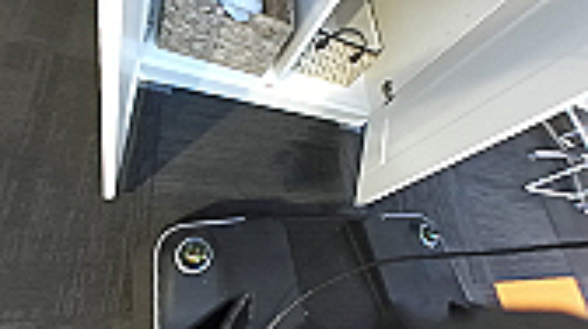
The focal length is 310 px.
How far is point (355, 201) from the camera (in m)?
1.056
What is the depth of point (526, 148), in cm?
182.8
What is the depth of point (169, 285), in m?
0.445
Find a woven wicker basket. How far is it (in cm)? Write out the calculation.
Position in the image: (204, 33)
Opposite edges: (159, 36), (288, 36)
Apparent span = 288 - 159 = 129 px
Actual span: about 33.4 cm
Distance from the camera = focal length * actual span / apparent span = 310 * 33.4 / 129 = 80.3 cm
